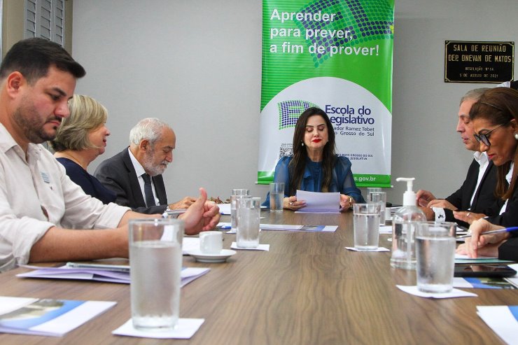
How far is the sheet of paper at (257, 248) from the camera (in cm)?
181.2
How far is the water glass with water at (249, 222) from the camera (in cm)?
181.4
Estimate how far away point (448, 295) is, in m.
1.135
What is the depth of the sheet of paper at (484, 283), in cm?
126.7
